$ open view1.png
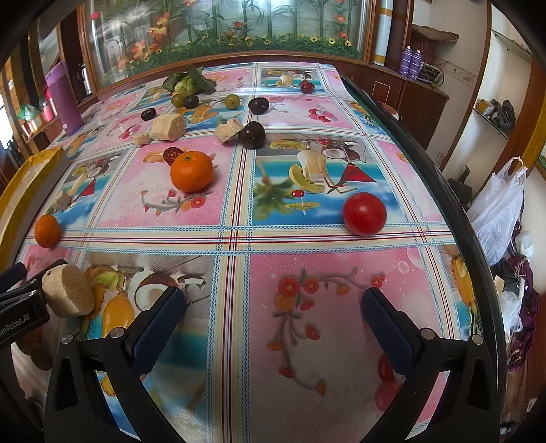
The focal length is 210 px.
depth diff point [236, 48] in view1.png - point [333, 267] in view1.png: 73.4 cm
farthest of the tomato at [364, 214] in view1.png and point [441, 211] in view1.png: Point [441, 211] in view1.png
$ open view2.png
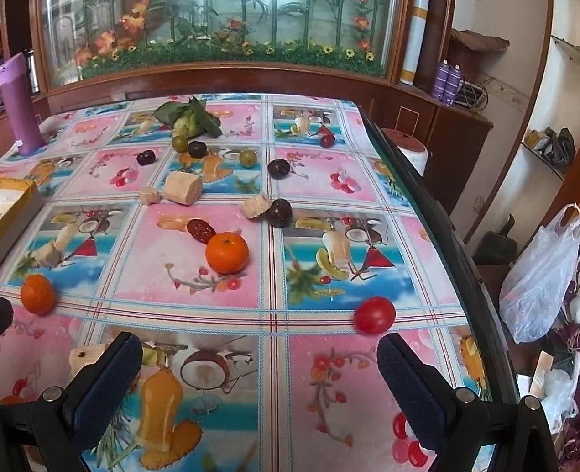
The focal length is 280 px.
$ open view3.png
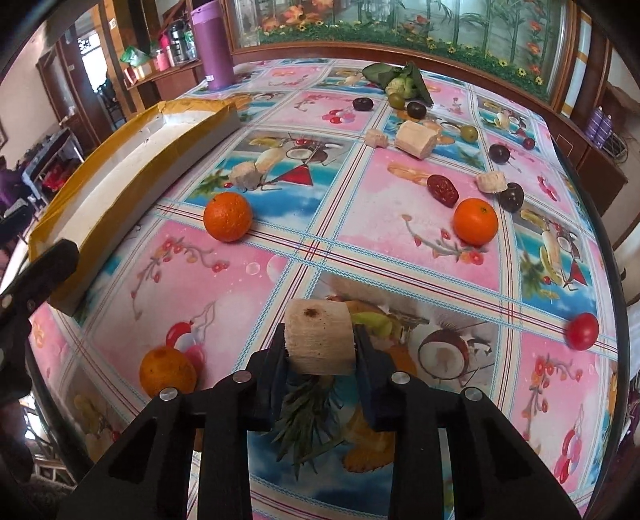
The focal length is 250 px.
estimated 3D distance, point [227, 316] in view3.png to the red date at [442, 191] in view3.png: 18.0 cm
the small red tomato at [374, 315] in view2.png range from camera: 19.3 cm
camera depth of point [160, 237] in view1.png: 13.7 cm
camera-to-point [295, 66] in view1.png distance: 37.6 cm
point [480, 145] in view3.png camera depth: 23.9 cm
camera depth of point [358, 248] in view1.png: 13.2 cm
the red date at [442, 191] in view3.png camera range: 17.1 cm
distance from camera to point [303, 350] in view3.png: 9.8 cm
